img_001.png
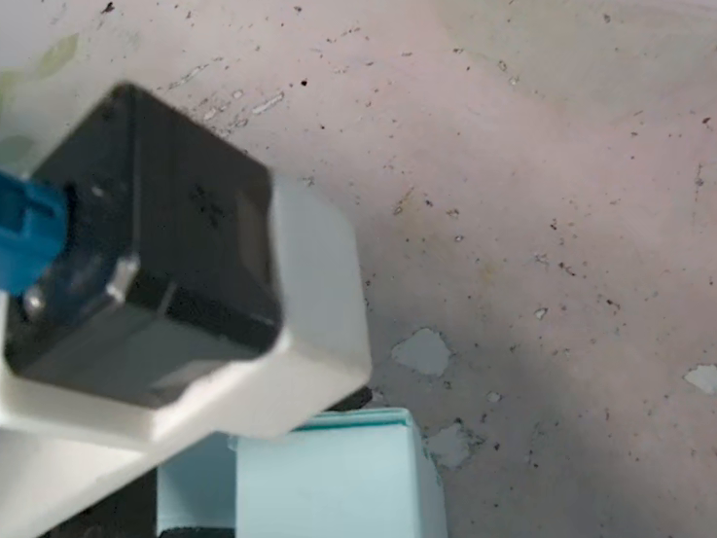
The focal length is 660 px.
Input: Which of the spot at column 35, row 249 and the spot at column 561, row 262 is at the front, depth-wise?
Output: The spot at column 35, row 249.
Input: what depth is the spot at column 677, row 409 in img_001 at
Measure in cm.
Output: Around 24 cm.
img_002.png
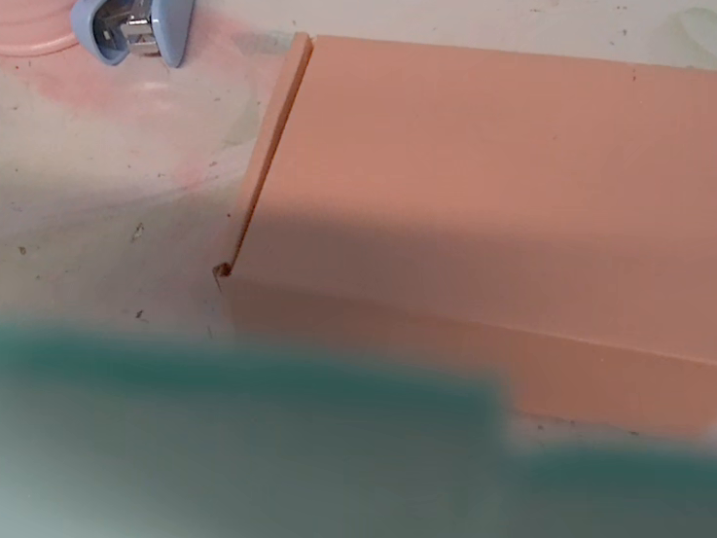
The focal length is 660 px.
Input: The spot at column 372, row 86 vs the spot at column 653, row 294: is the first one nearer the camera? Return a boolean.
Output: False
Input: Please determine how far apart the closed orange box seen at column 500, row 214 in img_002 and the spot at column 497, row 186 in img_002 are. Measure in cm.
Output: Around 1 cm.
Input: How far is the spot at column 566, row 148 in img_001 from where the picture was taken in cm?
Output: Around 28 cm.
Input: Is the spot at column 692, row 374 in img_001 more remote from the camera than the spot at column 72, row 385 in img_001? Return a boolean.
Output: True
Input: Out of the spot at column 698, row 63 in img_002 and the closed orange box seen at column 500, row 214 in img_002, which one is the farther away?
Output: The spot at column 698, row 63 in img_002.
